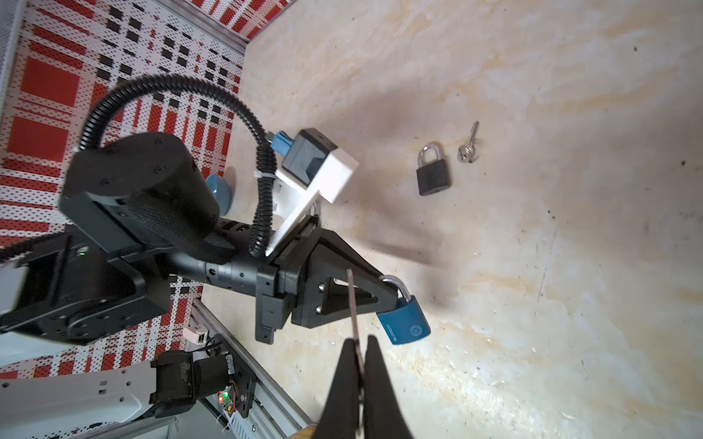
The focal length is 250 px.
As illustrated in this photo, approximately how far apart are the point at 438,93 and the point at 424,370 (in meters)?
0.276

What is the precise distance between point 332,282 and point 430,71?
249mm

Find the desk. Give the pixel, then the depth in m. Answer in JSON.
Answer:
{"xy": [551, 311], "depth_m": 0.186}

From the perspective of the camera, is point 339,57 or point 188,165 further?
point 339,57

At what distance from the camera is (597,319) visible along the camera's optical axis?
0.557 feet

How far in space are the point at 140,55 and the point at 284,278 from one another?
30.59 inches

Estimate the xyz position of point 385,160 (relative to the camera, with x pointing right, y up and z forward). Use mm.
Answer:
(37, 65, 315)

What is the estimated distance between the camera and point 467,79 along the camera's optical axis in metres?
0.256

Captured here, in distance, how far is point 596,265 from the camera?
174 mm

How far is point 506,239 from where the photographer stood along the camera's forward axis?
8.39 inches

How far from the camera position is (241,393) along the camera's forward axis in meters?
0.452

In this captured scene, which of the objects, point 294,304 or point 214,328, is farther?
point 214,328

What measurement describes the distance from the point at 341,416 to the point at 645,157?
239mm

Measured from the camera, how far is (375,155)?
0.327 m

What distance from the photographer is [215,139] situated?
0.744 metres

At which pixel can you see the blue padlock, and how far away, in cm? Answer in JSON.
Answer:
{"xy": [405, 321], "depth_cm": 20.8}

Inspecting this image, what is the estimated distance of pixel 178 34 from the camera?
662 mm

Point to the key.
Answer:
[352, 304]

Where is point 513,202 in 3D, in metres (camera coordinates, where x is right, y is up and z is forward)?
(0.136, 0.010, 0.213)
